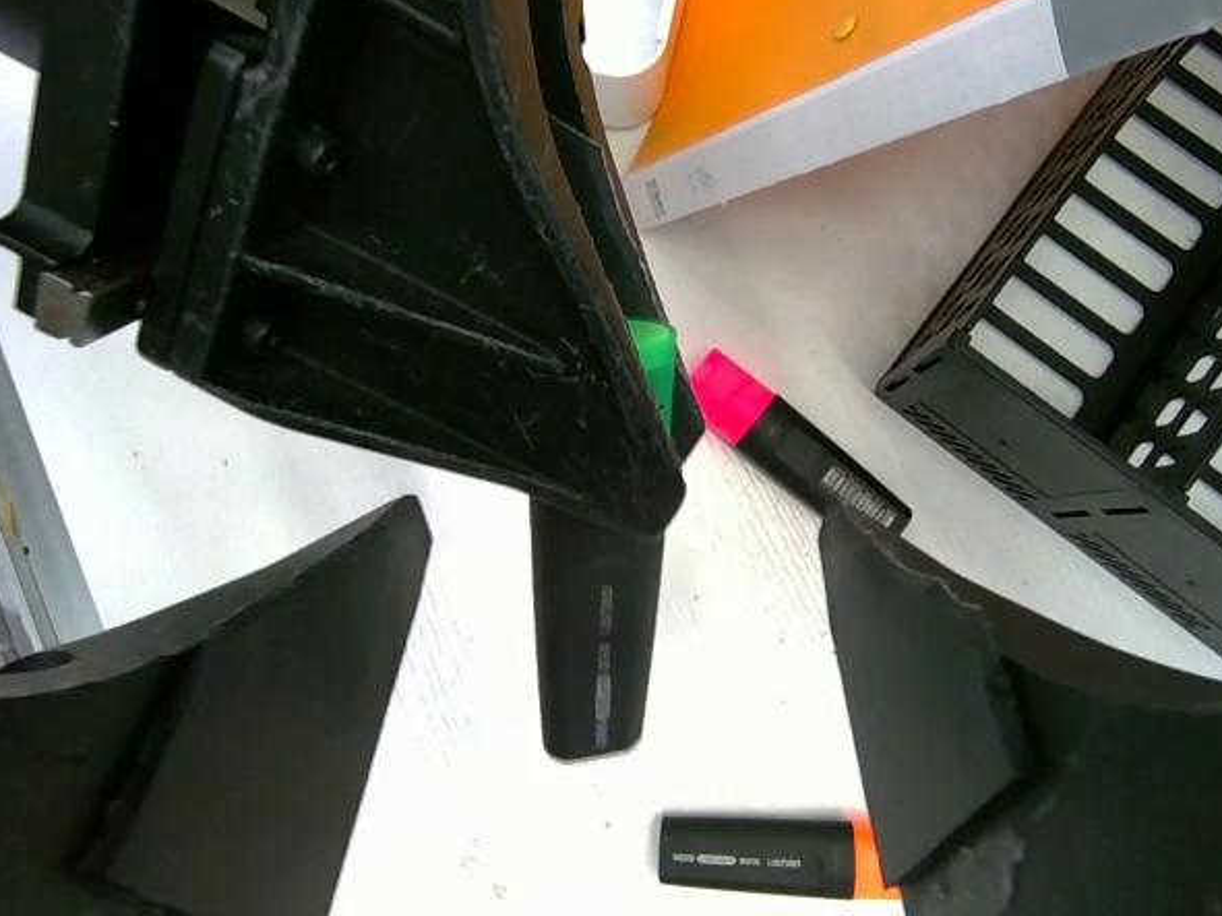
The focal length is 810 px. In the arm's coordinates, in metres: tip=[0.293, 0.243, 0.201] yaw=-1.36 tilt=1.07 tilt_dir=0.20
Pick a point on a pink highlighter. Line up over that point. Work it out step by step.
Pink highlighter: at (790, 451)
Where the gripper would land: (621, 521)
Offset right in the picture ~ 0.062 m
Offset up in the picture ~ 0.040 m
Picture right, in the arm's axes = (cos(yaw), sin(yaw)) = (cos(-1.36), sin(-1.36)) = (0.209, -0.978)
Picture up, in the arm's axes = (-sin(yaw), cos(yaw)) = (0.978, 0.209)
Move = offset right * picture right + offset up * picture up = 0.062 * (0.209, -0.978) + 0.040 * (0.978, 0.209) = (0.052, -0.052) m
New position = tip + move = (0.293, 0.243) + (0.052, -0.052) = (0.345, 0.191) m
Length of the move = sqrt(0.052**2 + (-0.052)**2) = 0.074 m
Lined up to begin with (within 0.02 m)? 0.074 >= 0.02, so no
